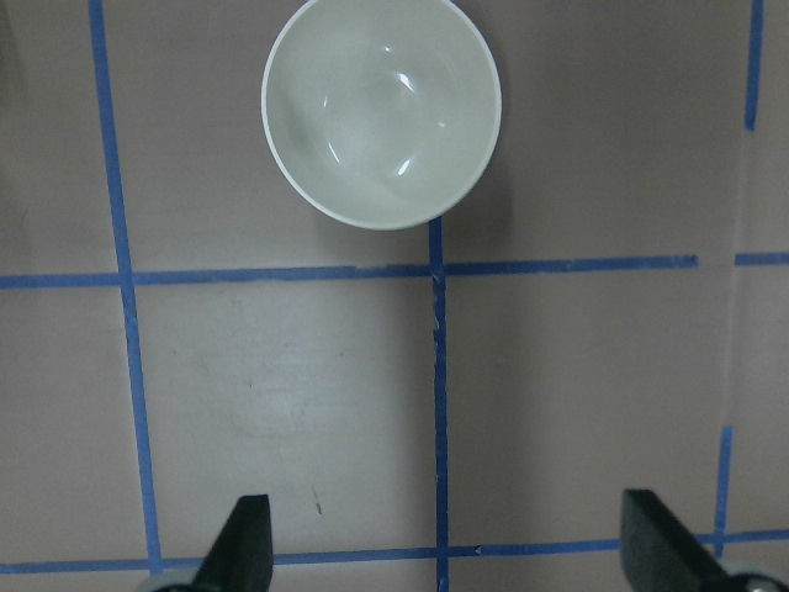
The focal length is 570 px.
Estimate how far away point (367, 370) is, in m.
0.457
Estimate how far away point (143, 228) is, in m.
0.430
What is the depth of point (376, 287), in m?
0.446
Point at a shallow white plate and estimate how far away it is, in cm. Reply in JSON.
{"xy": [382, 93], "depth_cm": 42.3}
